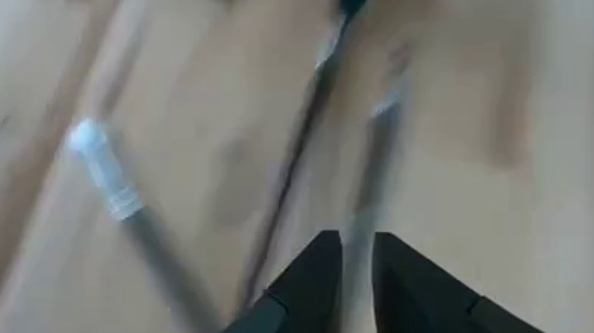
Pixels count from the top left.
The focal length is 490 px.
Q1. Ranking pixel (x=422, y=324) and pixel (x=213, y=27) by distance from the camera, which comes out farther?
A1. pixel (x=213, y=27)

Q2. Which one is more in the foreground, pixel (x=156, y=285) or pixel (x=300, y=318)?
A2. pixel (x=300, y=318)

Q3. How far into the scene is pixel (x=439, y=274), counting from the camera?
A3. approximately 81mm

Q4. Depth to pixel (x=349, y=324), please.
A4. approximately 172mm

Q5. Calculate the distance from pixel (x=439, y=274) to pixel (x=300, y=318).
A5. approximately 29mm

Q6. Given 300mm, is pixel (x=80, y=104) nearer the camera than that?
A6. yes

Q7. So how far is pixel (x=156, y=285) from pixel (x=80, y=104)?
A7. approximately 72mm

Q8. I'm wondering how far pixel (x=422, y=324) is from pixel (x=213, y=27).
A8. approximately 163mm

